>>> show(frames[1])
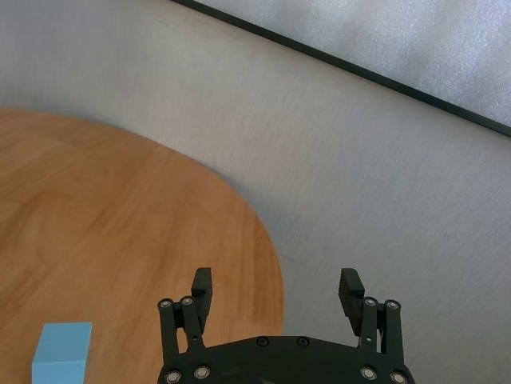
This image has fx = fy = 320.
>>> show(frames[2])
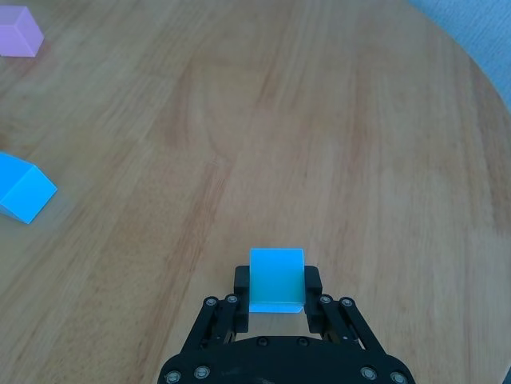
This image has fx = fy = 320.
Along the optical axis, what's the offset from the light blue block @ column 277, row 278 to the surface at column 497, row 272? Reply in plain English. The depth of the surface at column 497, row 272 exceeds that of the light blue block @ column 277, row 278 by 1.6 inches.
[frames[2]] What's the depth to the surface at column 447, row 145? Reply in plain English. The z-distance from the camera to the surface at column 447, row 145 is 10.3 inches.
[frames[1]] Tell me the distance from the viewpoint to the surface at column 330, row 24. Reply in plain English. The estimated depth of the surface at column 330, row 24 from the camera is 17.1 inches.
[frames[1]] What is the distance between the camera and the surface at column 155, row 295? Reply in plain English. From where the picture was taken, the surface at column 155, row 295 is about 11.9 inches away.
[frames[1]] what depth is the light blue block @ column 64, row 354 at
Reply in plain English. The distance from the camera to the light blue block @ column 64, row 354 comes out to 8.0 inches.
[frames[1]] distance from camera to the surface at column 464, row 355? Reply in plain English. As far as I can tell, the surface at column 464, row 355 is 23.8 inches from the camera.
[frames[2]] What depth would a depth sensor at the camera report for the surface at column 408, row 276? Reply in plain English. Relative to the camera, the surface at column 408, row 276 sits at a depth of 8.0 inches.
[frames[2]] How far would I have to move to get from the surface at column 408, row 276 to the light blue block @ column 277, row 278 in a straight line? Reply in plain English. The segment joining the surface at column 408, row 276 and the light blue block @ column 277, row 278 has a length of 3.8 inches.
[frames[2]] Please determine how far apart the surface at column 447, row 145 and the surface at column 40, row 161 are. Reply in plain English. The distance of the surface at column 447, row 145 from the surface at column 40, row 161 is about 12.8 inches.
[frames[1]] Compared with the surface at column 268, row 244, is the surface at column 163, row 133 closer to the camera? No.
